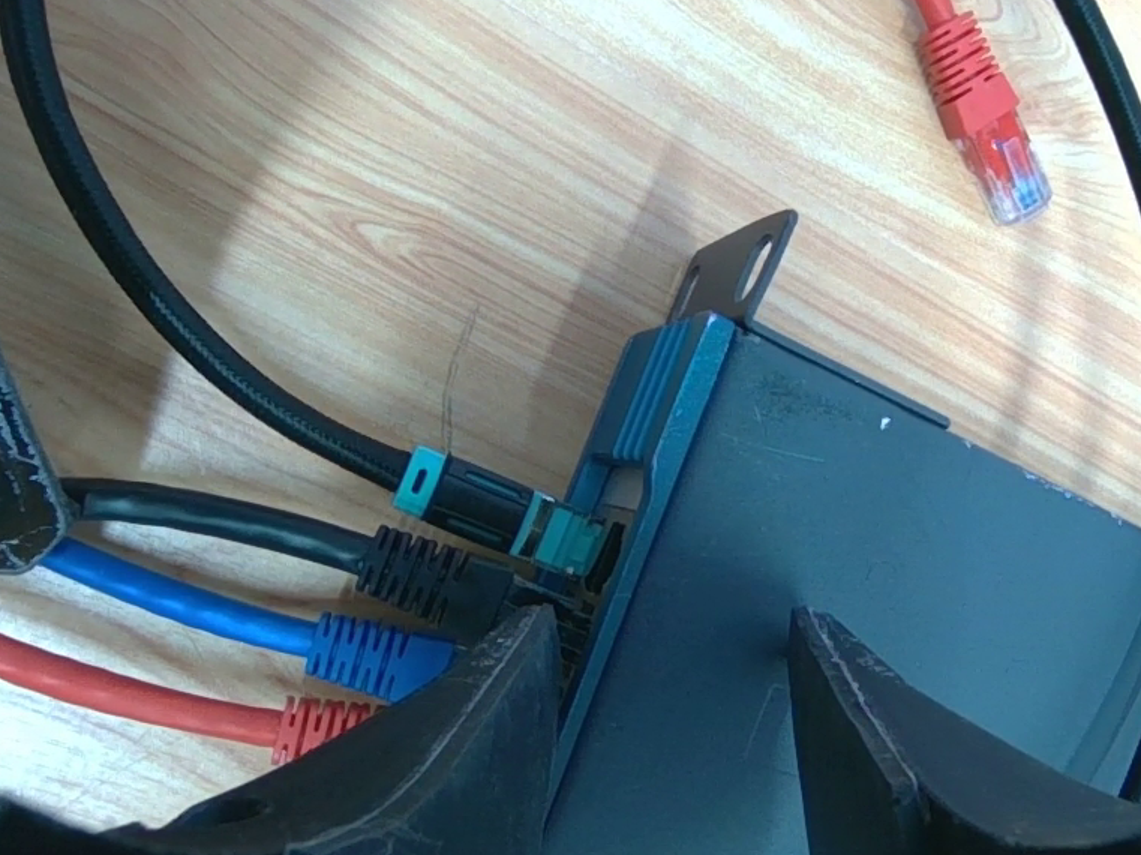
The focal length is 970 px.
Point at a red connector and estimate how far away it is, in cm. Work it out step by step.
Location: (973, 98)
Edges: (939, 112), (1011, 86)
Apparent size = sqrt((1011 - 939)^2 + (112 - 86)^2) = 77 px
Actual size ≈ 1.4 cm
Distance from the camera = focal length * actual size / apparent size = 970 * 1.4 / 77 = 17.6 cm
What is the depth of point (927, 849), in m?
0.070
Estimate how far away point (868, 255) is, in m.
0.201
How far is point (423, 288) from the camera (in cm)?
17.1
